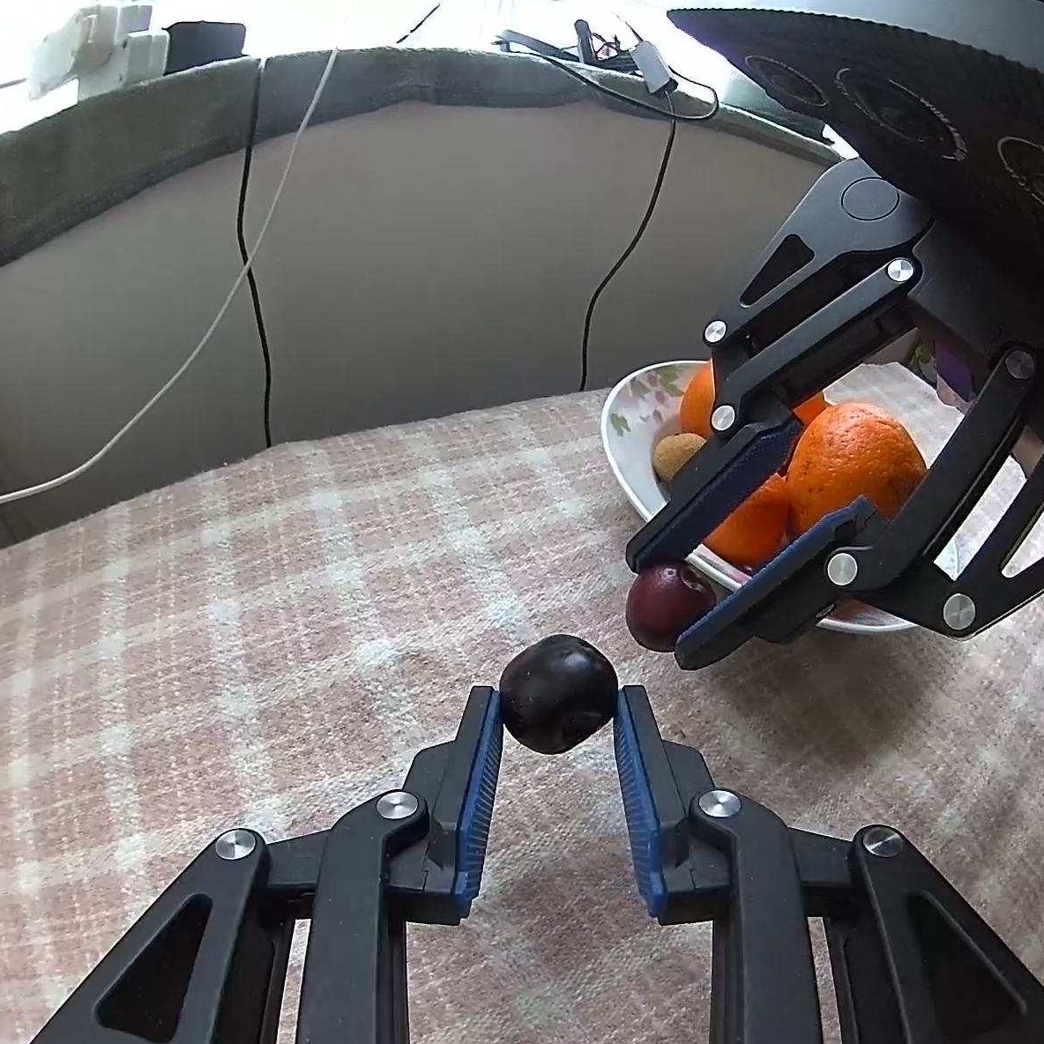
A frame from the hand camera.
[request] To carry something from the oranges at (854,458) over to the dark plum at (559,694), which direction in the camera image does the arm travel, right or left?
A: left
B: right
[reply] A: left
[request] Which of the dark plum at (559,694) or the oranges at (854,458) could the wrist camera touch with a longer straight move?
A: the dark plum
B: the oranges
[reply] B: the oranges
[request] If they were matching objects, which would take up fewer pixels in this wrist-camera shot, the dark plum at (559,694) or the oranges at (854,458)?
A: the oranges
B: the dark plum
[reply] A: the oranges
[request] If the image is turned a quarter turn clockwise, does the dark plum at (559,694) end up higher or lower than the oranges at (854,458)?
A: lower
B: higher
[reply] B: higher
